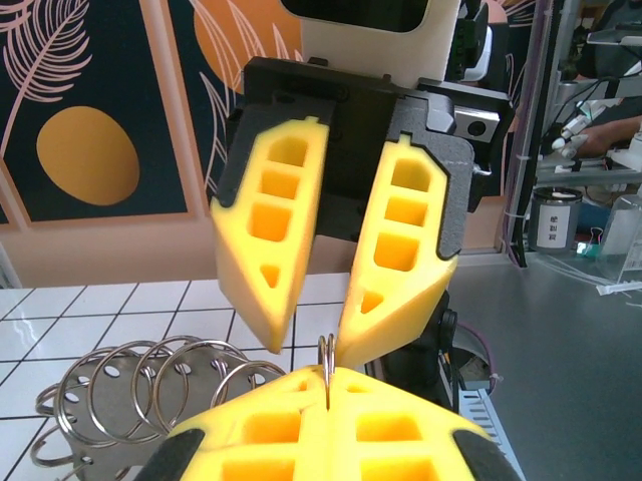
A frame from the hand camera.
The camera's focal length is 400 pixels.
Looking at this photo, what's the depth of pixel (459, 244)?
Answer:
about 4.1 in
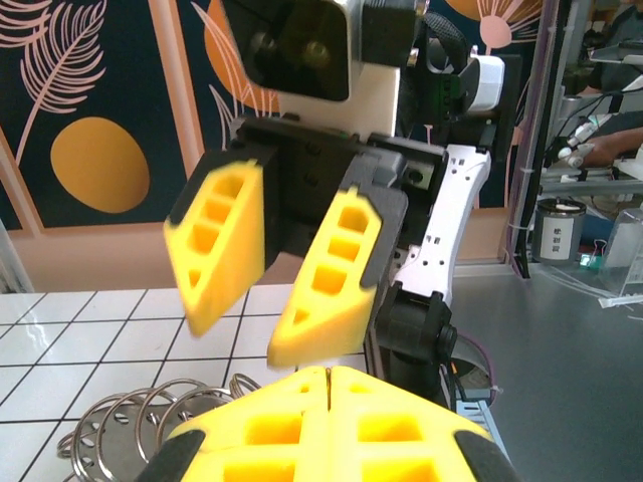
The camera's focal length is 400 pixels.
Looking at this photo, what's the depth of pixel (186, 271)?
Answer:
about 5.1 in
